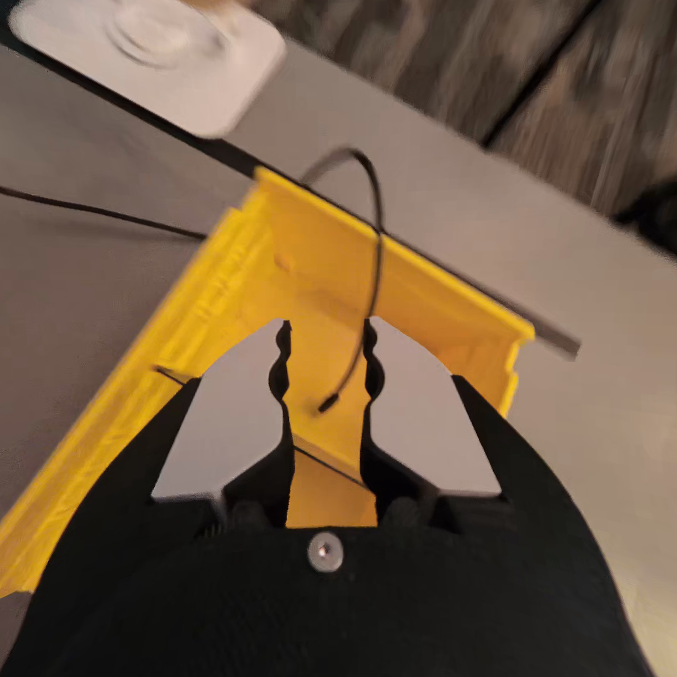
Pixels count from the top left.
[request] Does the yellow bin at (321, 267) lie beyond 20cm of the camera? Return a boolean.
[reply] true
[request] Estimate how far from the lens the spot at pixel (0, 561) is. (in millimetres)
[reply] About 145mm.
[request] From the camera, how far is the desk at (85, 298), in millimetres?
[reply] The depth is 260mm.
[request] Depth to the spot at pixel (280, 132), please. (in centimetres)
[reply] That's 32cm.
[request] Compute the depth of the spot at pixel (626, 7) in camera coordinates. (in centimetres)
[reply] Somewhere near 163cm.
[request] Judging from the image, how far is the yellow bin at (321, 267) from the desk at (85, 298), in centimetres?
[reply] Around 21cm, point to point.
